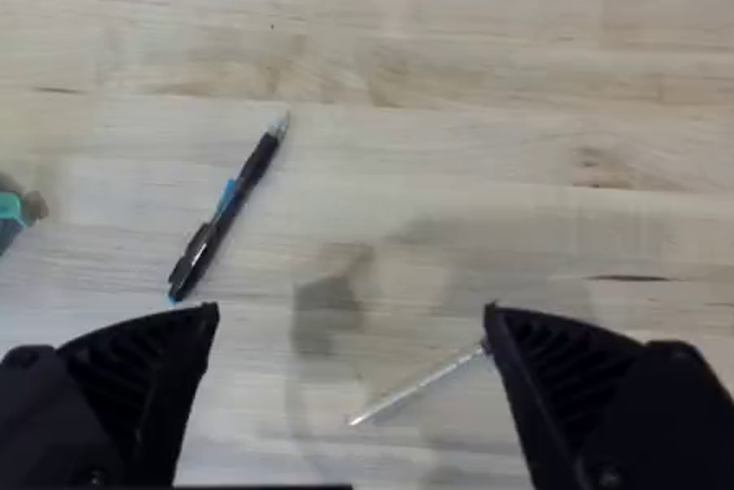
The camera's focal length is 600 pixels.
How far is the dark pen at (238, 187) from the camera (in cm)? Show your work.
Physical size ≈ 14.1 cm
Endpoints: (171, 298), (282, 117)
Size in pixels = √((282 - 171)² + (298 - 117)²) = 212 px
Distance = focal length · physical size / size in pixels = 600 · 14.1 / 212 = 39.9 cm
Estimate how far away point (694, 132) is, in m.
0.389
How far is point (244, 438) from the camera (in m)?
0.402
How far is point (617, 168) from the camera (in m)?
0.391
